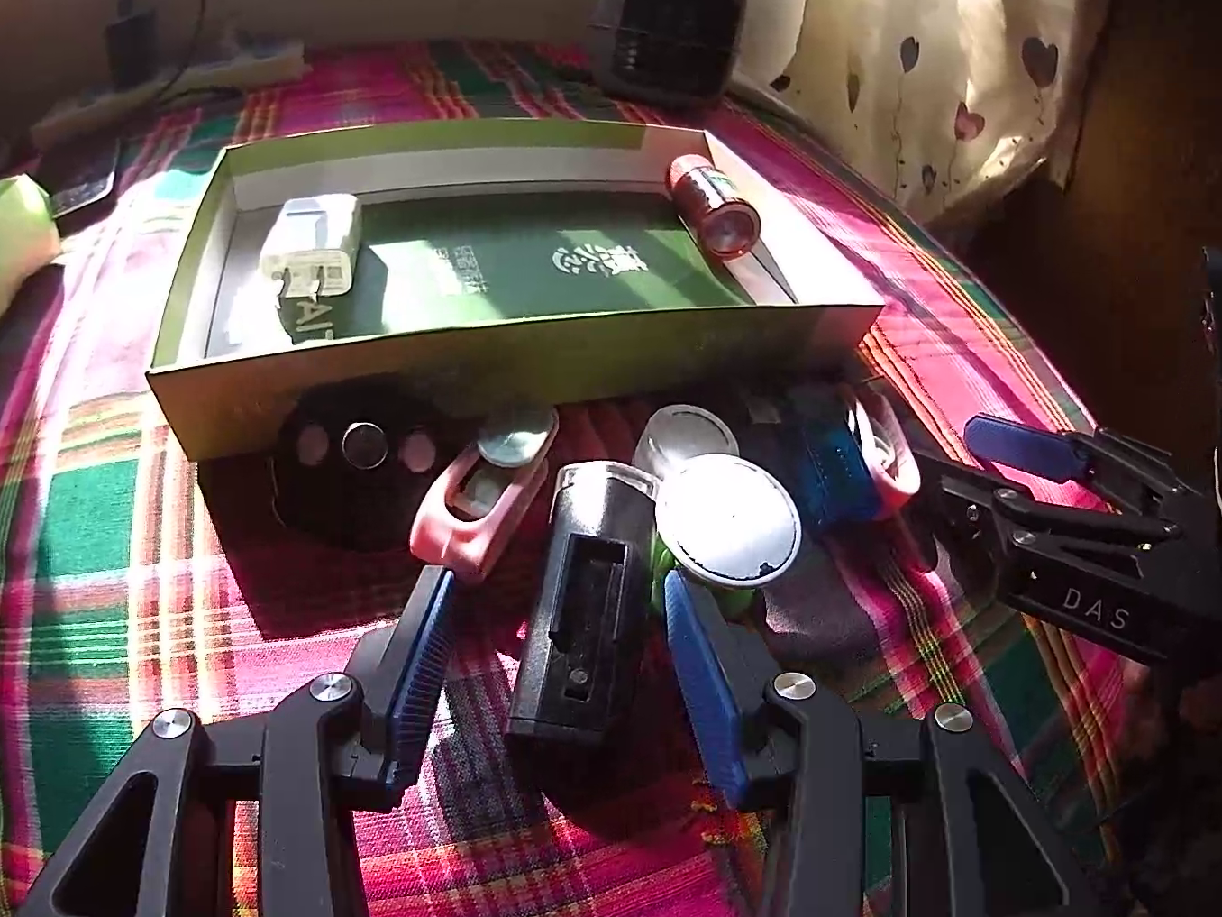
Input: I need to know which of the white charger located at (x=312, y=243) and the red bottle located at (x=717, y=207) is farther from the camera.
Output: The red bottle.
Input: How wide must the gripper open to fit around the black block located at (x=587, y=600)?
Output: 2.3 cm wide.
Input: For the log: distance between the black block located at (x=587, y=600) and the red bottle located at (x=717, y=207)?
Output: Around 17.6 cm.
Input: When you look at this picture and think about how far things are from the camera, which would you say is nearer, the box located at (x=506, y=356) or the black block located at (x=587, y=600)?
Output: The black block is in front.
